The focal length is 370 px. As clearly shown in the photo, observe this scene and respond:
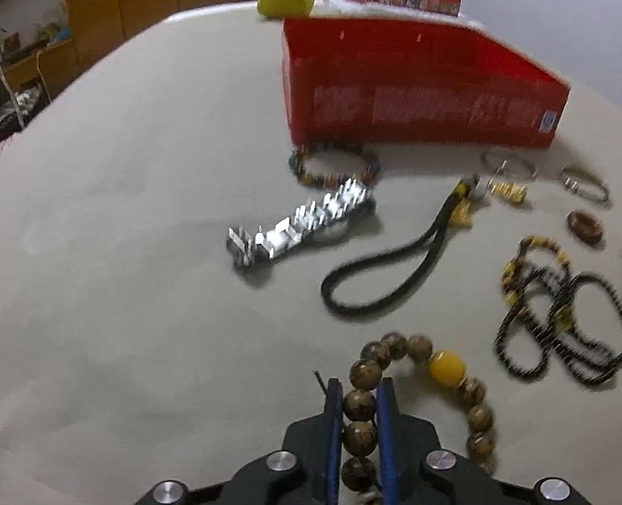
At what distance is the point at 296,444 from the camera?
84 millimetres

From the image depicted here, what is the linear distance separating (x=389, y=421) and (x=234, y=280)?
4.64 inches

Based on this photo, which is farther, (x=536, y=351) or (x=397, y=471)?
(x=536, y=351)

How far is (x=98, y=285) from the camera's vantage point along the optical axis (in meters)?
0.188

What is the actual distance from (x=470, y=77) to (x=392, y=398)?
0.248m

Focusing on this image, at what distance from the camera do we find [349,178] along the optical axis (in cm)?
23.9

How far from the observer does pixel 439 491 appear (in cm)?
6.1

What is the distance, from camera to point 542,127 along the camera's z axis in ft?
0.907

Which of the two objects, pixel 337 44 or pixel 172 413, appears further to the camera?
pixel 337 44

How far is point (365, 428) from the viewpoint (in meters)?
0.102

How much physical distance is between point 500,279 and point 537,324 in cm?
3.4

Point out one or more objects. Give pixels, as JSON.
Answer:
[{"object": "wooden bead bracelet", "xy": [419, 397]}]

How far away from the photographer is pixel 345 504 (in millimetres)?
109

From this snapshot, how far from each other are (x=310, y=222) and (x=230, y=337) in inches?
3.07

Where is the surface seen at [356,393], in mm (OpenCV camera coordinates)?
(14, 46, 115)

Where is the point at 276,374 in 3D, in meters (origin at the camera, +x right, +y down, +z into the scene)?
(-0.015, 0.050, 0.148)

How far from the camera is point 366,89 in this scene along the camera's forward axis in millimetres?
250

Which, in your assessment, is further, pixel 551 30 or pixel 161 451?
pixel 551 30
